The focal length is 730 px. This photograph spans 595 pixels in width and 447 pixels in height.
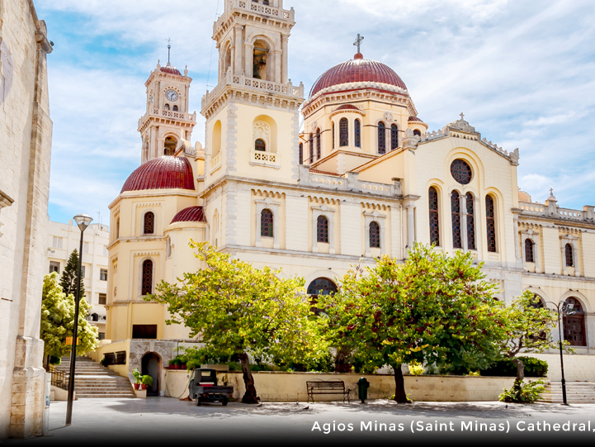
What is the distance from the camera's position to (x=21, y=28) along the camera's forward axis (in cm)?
1531

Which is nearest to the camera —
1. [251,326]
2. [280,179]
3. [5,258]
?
[5,258]

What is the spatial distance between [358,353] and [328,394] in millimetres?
2212

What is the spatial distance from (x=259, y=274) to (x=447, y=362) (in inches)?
295

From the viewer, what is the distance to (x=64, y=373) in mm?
31261

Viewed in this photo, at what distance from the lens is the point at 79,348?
32.5m

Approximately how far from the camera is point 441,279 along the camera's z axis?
26.7 meters

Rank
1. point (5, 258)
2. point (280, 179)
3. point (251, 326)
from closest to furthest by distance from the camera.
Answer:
point (5, 258) < point (251, 326) < point (280, 179)

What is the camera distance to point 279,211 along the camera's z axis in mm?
36540

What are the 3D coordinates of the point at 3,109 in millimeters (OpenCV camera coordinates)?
(-5656, -2195, 14244)

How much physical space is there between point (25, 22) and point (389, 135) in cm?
3445

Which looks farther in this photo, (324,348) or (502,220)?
(502,220)

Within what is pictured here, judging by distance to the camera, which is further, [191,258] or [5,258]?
[191,258]

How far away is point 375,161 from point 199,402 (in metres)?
22.2

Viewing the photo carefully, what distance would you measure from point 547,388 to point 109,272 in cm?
2710

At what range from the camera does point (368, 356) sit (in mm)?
26157

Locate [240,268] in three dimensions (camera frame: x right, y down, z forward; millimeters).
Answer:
(-2098, 1675, 27039)

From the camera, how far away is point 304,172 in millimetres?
37910

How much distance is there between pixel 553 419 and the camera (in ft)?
68.3

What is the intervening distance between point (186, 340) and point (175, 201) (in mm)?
10084

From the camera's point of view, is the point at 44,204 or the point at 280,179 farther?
the point at 280,179

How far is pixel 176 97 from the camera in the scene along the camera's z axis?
60.2 metres

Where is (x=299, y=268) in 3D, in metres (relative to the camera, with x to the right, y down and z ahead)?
(0.09, 2.25, 36.23)
